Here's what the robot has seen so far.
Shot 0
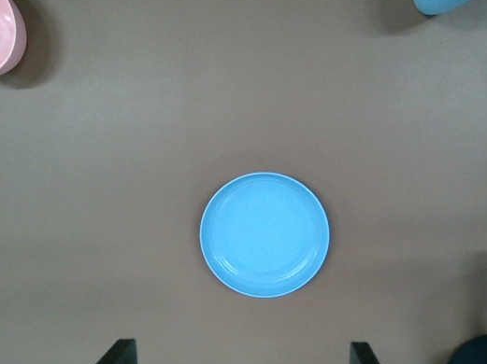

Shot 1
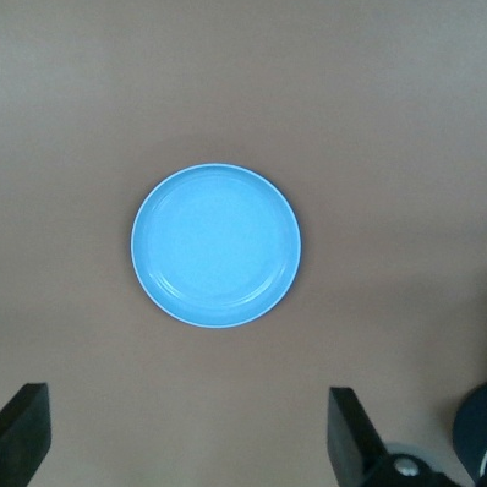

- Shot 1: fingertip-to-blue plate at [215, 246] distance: 0.41 meters
